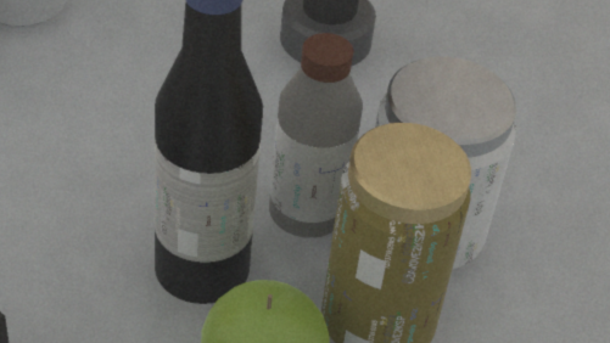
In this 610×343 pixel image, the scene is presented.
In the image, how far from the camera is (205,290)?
2.399 feet

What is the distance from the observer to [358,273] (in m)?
0.67

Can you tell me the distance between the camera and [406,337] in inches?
27.54

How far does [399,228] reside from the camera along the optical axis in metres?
0.63

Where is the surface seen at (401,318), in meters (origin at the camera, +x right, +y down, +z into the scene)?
(0.054, 0.082, 0.684)

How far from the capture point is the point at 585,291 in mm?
775

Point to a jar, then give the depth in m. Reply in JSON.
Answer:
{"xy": [395, 241], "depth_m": 0.638}

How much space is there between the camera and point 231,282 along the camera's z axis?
73.7 centimetres

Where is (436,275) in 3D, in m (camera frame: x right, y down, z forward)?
(0.072, 0.057, 0.667)

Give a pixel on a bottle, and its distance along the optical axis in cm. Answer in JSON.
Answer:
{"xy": [314, 138], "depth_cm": 72.1}

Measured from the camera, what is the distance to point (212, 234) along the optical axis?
69.5cm

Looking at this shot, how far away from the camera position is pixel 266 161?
2.727 ft
